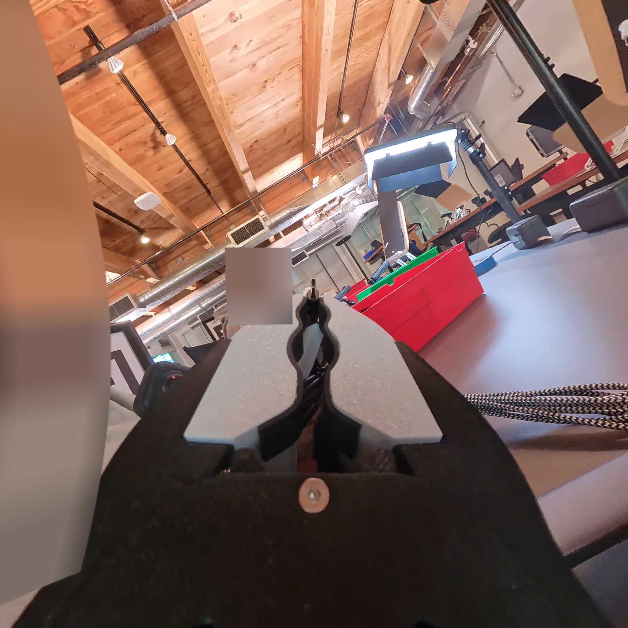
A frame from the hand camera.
[request] what is the distance from camera to pixel 540,248 minus the distance to pixel 307,356
[reply] 1.4 feet
[request] Tell me which of pixel 388,0 and pixel 352,99 sits nearer to the lens.
[reply] pixel 388,0
[request] What's nearer the camera in this picture, pixel 437,111 or pixel 156,178?
[reply] pixel 156,178
[request] please estimate depth for pixel 108,196
[reply] 10.8 feet
